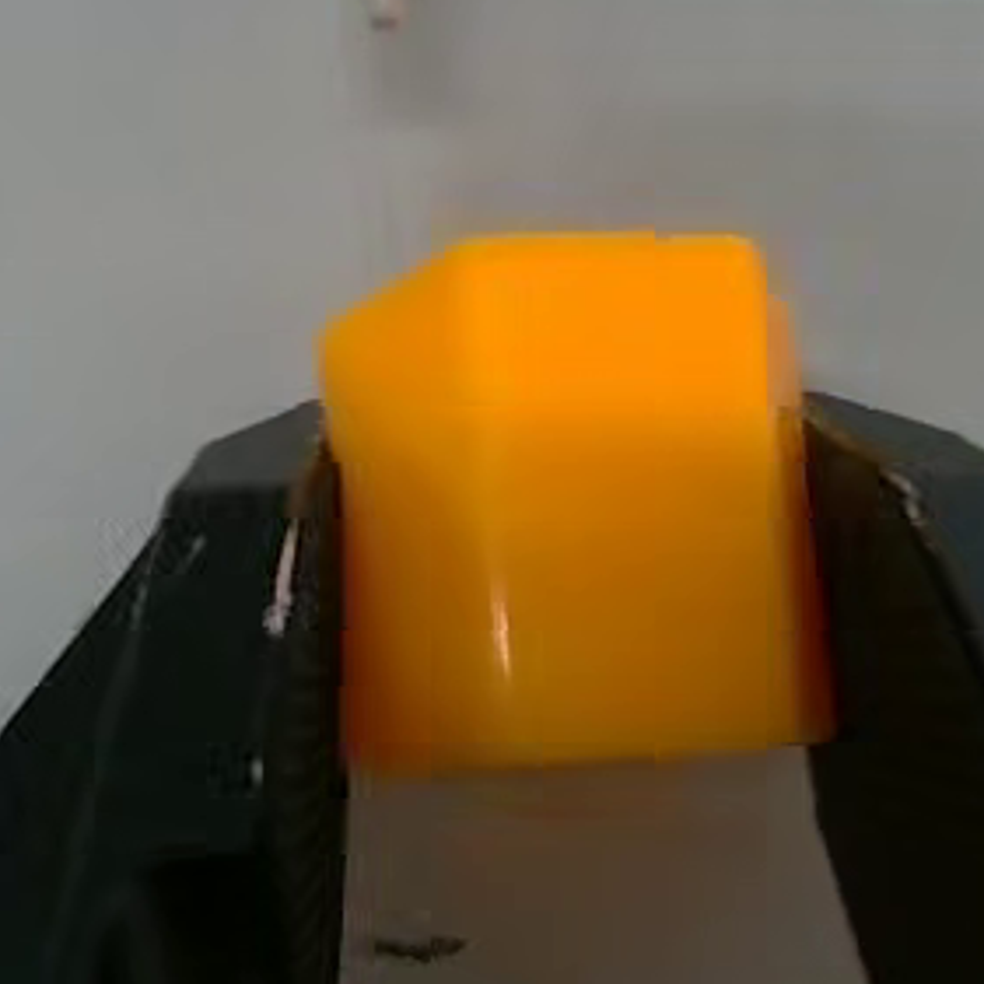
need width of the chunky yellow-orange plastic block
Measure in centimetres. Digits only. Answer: 2.7
